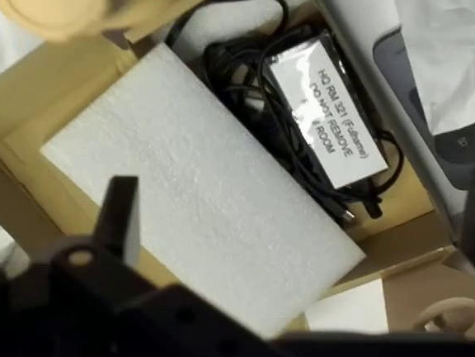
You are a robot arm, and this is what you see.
Hey, how wide's the white foam sheet located at <201, 194>? -> The width across the white foam sheet located at <201, 194> works out to 112mm.
Not the pixel distance, the real one: how far is the white foam sheet located at <201, 194> from the labelled power adapter located at <331, 114>? -> The straight-line distance between the white foam sheet located at <201, 194> and the labelled power adapter located at <331, 114> is 109mm.
Depth to the labelled power adapter located at <331, 114>, please. -> The distance between the lens and the labelled power adapter located at <331, 114> is 402mm.
